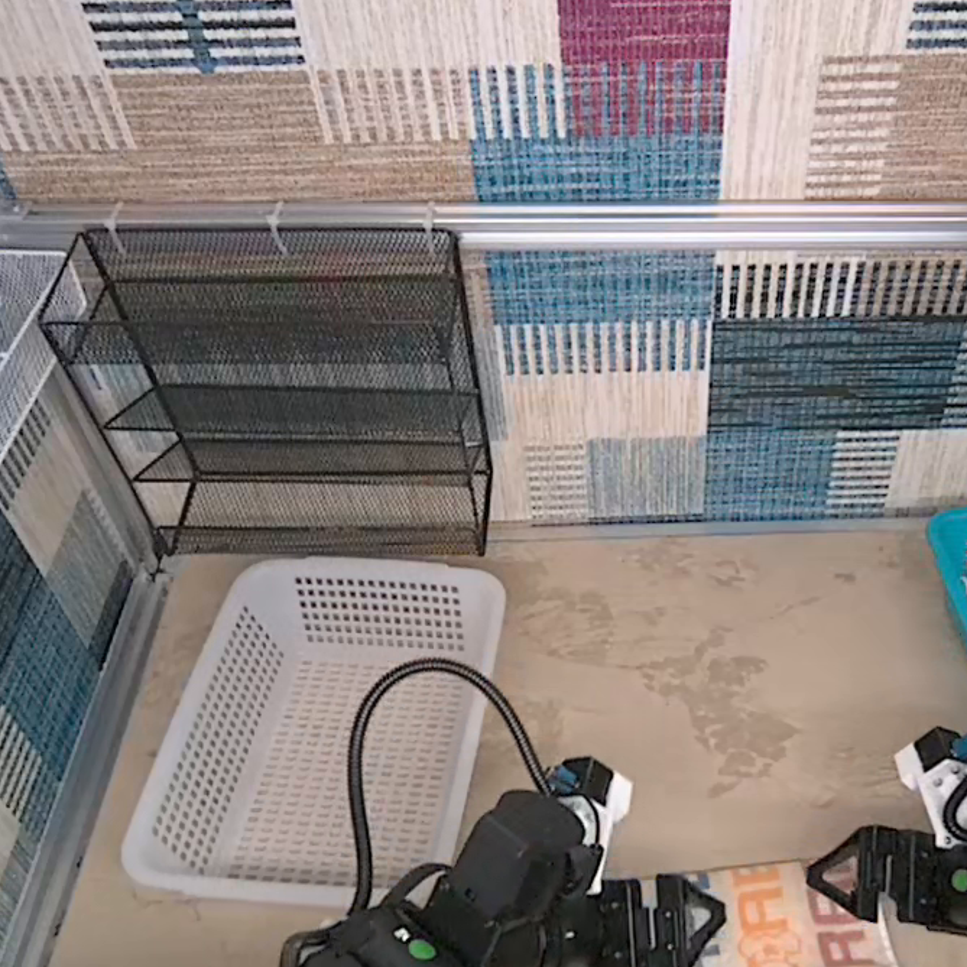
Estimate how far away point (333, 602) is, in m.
1.080
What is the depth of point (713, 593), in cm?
118.0
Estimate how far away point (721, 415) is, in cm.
115.9
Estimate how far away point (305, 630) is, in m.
1.099
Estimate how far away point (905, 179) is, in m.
0.956
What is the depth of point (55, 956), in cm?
94.9
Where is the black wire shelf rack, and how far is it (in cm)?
(262, 389), 111.9 cm
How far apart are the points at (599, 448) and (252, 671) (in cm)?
42.6
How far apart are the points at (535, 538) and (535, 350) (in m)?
0.233
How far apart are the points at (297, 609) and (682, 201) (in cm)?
53.1
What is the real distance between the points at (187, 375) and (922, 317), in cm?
73.2
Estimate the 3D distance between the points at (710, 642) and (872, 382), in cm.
31.7
